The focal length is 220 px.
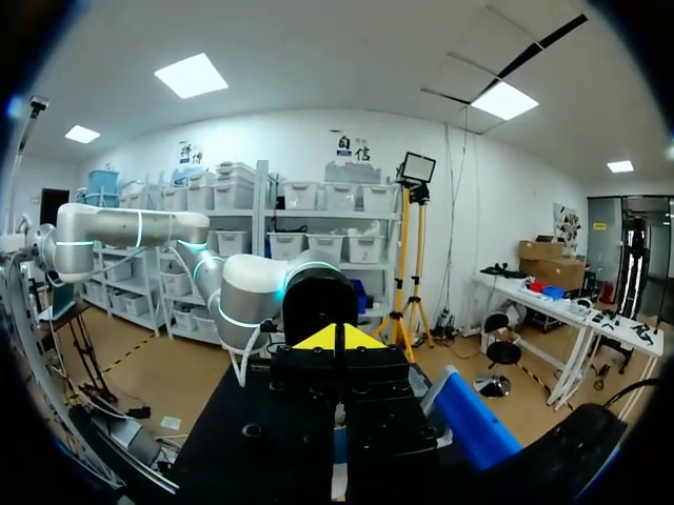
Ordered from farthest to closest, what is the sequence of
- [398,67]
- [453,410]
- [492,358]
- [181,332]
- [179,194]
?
[181,332] → [179,194] → [398,67] → [492,358] → [453,410]

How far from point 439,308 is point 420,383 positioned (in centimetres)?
216.8

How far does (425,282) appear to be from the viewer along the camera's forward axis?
2.418 meters

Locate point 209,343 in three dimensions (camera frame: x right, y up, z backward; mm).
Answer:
(-1404, -1040, -1886)

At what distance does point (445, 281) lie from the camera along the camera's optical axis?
8.007 ft

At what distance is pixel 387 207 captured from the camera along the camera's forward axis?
5.883 ft

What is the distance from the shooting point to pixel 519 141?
215.3 centimetres

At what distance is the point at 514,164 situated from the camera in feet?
7.903

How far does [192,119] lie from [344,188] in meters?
2.303

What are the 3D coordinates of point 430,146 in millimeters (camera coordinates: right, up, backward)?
(1056, 1178, -2315)

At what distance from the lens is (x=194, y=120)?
81.98 inches

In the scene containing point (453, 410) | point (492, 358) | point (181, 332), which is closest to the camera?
point (453, 410)

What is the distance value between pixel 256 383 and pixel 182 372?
1.478m

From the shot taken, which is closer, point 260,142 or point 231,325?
point 231,325

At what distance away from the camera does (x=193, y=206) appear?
1.707m

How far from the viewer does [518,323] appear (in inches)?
82.33

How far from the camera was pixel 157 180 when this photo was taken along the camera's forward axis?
2.105m

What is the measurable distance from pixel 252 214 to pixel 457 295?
2480 millimetres

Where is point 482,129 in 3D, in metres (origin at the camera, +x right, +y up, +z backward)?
(1.874, 1.535, -2.215)

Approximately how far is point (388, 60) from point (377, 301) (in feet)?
7.230

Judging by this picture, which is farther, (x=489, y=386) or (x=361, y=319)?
(x=361, y=319)

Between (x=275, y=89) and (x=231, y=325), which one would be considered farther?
(x=275, y=89)

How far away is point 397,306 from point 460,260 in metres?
1.246
